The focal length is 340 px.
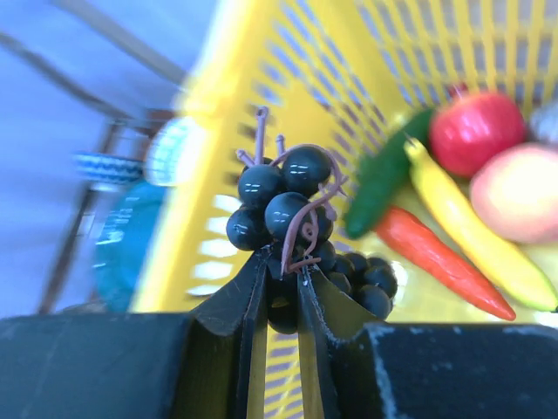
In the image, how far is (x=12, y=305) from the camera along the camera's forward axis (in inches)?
22.21

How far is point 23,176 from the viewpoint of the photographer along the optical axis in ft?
1.804

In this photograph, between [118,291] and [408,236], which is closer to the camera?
[408,236]

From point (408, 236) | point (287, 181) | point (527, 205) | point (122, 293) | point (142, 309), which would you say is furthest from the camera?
point (122, 293)

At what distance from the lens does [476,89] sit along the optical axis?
31.6cm

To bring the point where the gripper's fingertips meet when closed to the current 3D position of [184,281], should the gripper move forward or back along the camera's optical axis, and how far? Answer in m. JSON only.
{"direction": "forward", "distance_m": 0.055}

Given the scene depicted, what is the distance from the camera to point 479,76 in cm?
30.3

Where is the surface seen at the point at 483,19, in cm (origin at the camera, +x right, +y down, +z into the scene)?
(14.9, -14.7, 25.5)

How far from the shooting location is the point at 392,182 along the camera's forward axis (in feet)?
1.040

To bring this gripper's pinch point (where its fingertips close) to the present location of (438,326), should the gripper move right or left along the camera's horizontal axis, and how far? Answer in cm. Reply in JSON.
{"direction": "right", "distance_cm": 1.6}

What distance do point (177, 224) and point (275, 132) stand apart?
94 mm

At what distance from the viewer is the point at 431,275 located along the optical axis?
32.9 cm

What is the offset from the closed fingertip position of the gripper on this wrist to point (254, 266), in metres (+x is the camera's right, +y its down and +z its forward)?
(-0.010, 0.000, -0.030)

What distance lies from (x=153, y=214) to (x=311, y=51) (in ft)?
1.169

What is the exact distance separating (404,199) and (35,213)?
1.928 feet

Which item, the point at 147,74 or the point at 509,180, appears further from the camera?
the point at 147,74

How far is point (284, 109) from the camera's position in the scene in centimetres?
24.2

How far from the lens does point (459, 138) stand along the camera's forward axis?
283mm

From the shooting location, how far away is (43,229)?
22.98 inches

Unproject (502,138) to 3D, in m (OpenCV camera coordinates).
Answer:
(0.173, -0.061, 0.271)

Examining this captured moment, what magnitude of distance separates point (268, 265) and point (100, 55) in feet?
1.764

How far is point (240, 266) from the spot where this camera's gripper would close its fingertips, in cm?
9.5

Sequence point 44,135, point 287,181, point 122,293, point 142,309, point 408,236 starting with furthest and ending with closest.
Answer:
1. point 44,135
2. point 122,293
3. point 408,236
4. point 142,309
5. point 287,181

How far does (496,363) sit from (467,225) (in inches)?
11.51

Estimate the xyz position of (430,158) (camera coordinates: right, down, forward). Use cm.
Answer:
(13.1, -5.1, 31.1)

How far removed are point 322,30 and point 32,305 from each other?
25.36 inches
